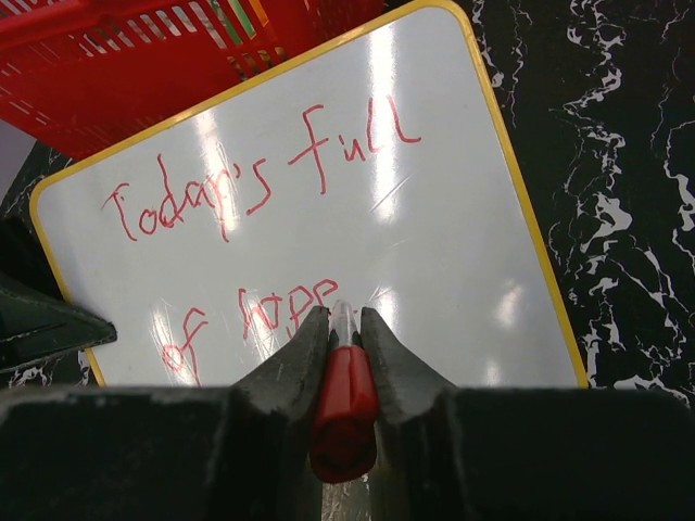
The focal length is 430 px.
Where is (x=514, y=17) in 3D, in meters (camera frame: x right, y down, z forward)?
(0.185, -0.282, 0.480)

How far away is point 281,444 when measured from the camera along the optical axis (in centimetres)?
5.0

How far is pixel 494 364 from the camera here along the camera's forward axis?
288 millimetres

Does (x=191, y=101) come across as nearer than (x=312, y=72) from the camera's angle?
No

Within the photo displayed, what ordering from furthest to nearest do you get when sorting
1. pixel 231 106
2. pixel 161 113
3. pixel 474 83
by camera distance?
pixel 161 113 → pixel 231 106 → pixel 474 83

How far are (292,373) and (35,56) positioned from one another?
0.438m

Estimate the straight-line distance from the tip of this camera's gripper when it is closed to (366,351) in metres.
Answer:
0.042

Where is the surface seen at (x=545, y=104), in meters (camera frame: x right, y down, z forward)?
(0.193, -0.160, 0.420)

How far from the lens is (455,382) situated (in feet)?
0.970

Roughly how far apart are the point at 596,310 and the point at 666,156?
0.155 m

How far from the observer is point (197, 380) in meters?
0.330

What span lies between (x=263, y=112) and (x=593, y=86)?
329 millimetres

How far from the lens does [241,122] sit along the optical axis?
11.49 inches

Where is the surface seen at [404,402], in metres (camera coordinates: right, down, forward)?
(0.009, 0.023, 0.071)

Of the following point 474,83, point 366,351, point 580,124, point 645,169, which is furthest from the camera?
point 580,124

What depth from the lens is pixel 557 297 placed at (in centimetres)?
27.8

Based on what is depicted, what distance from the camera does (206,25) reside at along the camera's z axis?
1.049 feet

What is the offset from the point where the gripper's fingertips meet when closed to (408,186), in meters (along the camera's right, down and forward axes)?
(0.039, -0.072, 0.132)

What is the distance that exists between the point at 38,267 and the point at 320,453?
1.205 ft

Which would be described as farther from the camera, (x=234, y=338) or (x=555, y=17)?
(x=555, y=17)

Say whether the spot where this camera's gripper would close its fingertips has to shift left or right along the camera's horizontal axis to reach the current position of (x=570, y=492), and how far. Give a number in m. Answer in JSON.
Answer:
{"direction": "right", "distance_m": 0.017}

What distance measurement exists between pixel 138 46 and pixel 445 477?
0.410 meters

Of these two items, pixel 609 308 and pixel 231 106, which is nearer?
pixel 231 106

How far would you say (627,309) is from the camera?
0.323m

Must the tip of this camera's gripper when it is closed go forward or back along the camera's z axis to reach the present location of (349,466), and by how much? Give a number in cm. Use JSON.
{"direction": "back", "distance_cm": 6.9}

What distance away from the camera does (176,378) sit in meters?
0.333

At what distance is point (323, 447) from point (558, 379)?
0.828ft
